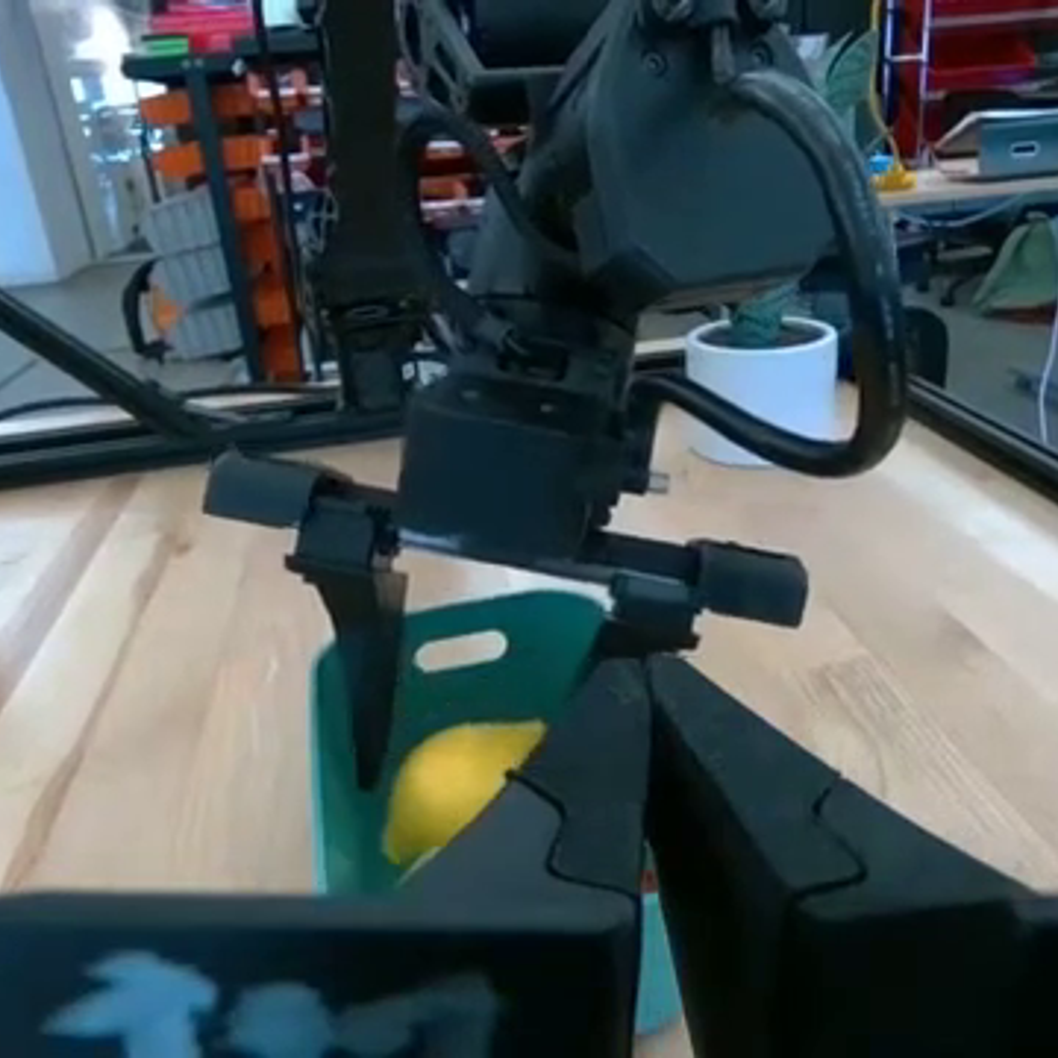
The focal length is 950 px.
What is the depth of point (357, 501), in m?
0.287
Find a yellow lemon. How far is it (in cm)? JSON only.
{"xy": [459, 765], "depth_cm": 28.9}
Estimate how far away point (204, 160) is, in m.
2.097
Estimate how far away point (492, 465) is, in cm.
23.6
